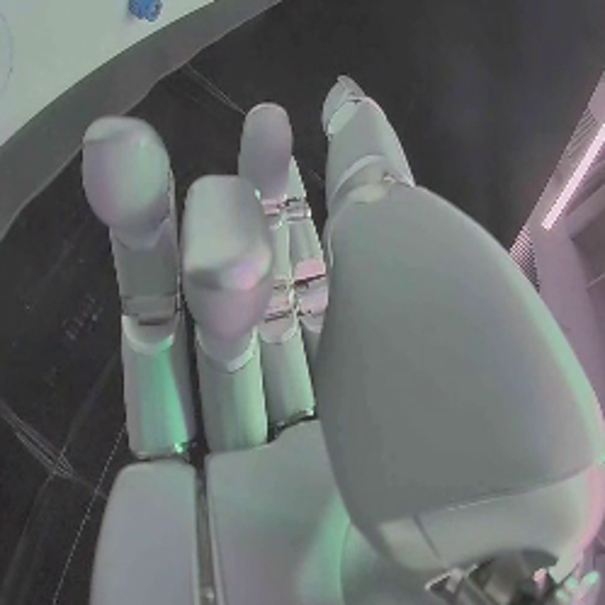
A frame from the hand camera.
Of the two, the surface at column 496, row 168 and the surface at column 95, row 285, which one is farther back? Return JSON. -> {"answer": "surface at column 496, row 168"}
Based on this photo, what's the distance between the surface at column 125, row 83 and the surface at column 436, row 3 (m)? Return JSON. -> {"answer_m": 0.865}
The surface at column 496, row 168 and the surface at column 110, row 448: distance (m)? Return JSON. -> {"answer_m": 1.300}
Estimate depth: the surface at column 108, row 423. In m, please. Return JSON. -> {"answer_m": 0.676}
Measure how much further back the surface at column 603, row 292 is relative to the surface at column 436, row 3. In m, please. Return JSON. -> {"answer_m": 1.107}
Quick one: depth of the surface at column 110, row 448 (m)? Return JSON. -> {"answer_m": 0.673}
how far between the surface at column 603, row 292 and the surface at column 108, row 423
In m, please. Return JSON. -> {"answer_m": 2.925}
